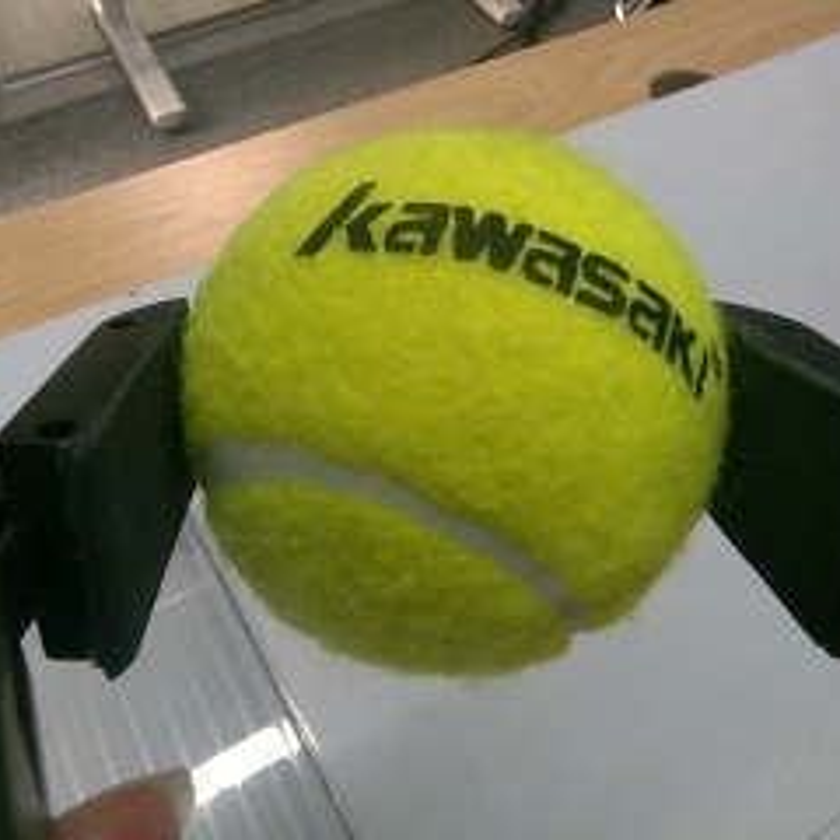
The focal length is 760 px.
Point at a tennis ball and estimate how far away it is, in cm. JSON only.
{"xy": [453, 337], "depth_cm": 7.7}
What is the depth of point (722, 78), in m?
0.43
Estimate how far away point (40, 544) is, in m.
0.08
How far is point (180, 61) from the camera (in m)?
1.60
